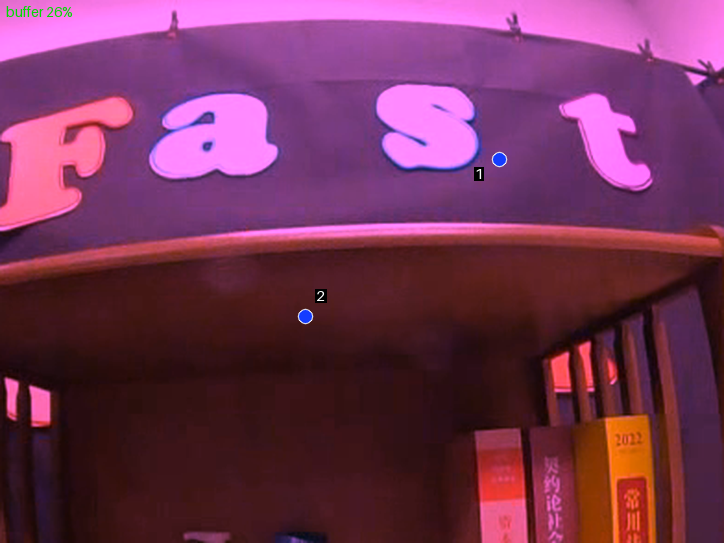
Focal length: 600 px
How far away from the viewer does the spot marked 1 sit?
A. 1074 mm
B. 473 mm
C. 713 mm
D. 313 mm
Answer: A.
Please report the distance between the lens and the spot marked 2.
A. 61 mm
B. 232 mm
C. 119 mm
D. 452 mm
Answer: D.
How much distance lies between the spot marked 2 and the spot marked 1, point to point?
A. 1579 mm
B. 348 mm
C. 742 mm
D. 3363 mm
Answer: C.
